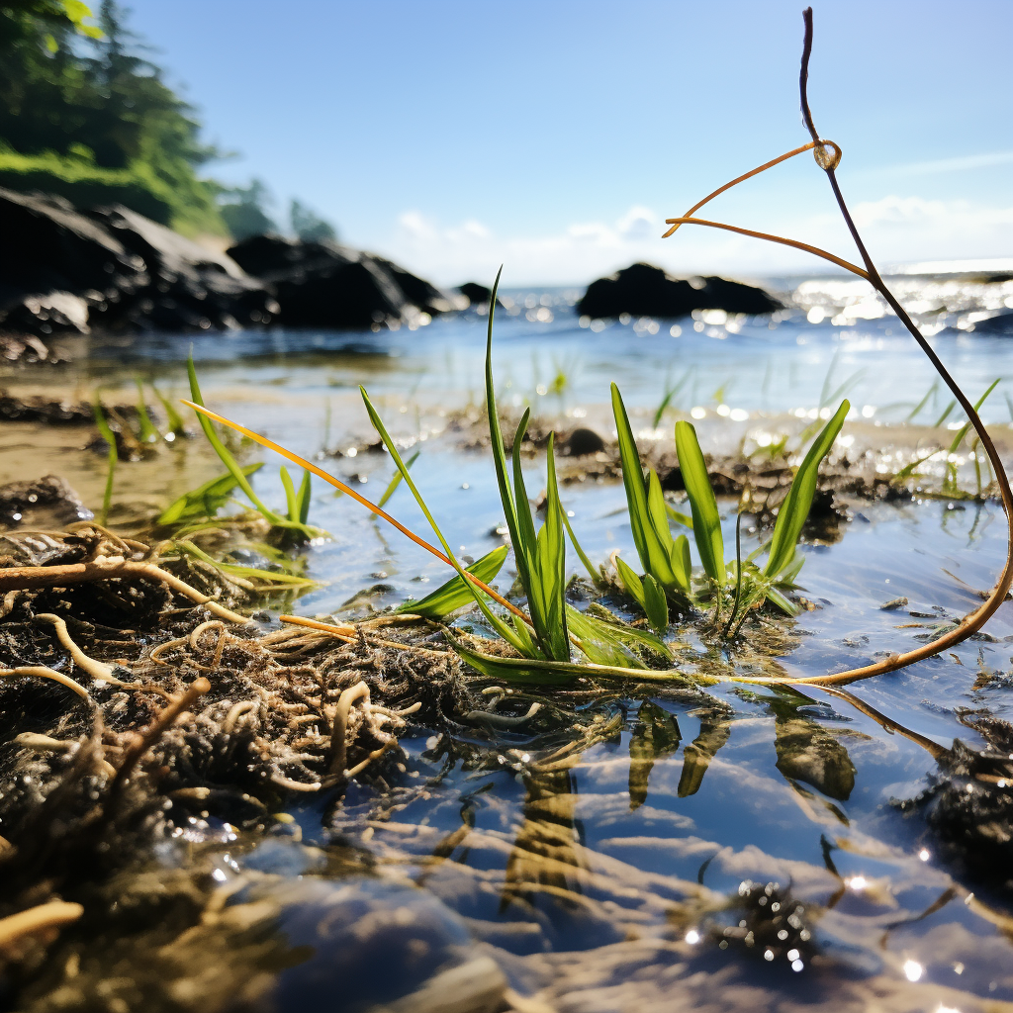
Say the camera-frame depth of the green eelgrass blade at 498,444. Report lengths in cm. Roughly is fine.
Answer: 30
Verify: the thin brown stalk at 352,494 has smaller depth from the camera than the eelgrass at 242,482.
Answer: yes
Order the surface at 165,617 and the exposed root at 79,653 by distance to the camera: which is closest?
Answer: exposed root at 79,653
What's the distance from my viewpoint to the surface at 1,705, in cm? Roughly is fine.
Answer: 30
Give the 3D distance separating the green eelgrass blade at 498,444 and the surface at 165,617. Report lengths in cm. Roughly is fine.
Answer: 17
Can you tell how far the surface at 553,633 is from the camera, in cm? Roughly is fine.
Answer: 31
